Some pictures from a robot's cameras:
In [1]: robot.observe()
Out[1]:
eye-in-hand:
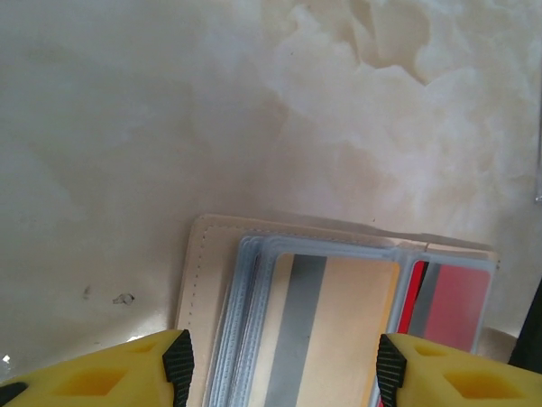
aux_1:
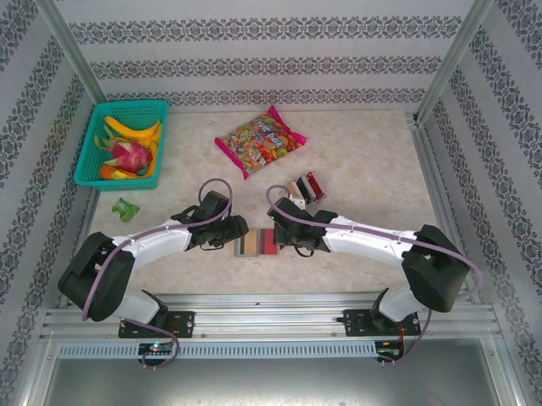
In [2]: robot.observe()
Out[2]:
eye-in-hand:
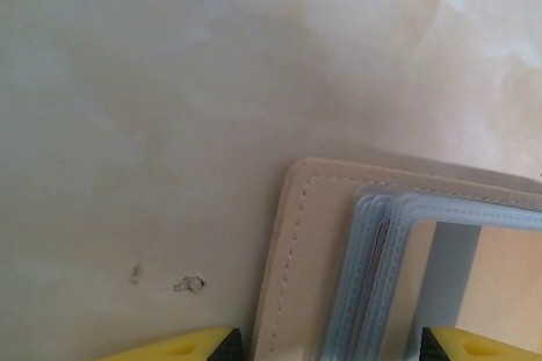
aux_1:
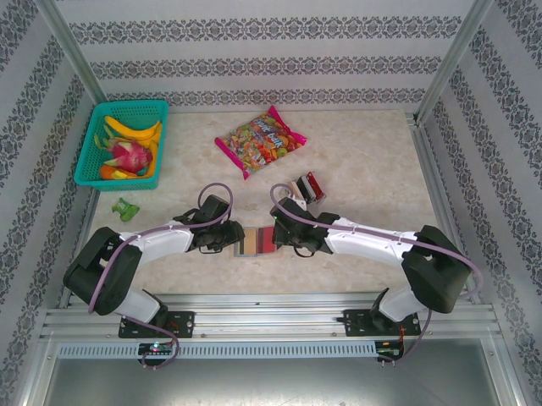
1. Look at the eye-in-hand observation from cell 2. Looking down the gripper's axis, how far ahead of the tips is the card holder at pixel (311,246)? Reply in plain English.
8 mm.
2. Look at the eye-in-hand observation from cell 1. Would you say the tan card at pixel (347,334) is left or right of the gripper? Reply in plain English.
Right, judging by the image.
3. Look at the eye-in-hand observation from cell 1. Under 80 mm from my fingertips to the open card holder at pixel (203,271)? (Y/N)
Y
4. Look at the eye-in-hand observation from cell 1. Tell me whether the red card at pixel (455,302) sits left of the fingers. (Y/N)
N
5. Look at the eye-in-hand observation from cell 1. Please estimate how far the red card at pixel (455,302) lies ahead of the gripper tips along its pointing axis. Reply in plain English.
The red card at pixel (455,302) is 61 mm ahead.
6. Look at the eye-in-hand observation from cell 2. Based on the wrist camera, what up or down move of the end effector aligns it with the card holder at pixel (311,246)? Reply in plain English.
About 19 mm up.
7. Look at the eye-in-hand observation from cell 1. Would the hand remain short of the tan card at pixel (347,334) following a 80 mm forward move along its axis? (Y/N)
N
